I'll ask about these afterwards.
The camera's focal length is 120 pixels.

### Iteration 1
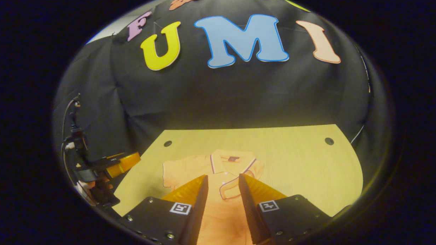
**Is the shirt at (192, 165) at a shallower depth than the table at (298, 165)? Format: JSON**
{"result": false}

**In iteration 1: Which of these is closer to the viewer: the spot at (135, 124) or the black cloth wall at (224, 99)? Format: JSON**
{"result": "black cloth wall at (224, 99)"}

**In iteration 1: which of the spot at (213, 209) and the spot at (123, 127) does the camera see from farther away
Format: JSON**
{"result": "spot at (123, 127)"}


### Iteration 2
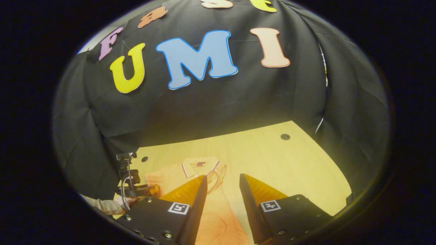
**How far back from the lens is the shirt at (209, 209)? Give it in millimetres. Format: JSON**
{"result_mm": 265}

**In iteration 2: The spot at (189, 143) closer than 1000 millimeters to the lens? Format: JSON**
{"result": true}

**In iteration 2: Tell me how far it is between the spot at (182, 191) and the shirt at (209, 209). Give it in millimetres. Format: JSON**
{"result_mm": 289}

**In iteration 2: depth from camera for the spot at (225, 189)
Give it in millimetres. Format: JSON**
{"result_mm": 343}

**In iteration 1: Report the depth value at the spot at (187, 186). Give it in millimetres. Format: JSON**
{"result_mm": 109}

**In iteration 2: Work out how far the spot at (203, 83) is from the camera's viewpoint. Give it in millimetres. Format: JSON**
{"result_mm": 548}

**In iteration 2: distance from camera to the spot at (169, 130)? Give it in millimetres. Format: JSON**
{"result_mm": 654}

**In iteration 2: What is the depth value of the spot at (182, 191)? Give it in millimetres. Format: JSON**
{"result_mm": 96}

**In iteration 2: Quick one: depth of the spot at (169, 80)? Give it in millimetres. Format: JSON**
{"result_mm": 520}

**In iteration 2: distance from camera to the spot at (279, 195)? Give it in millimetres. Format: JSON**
{"result_mm": 76}

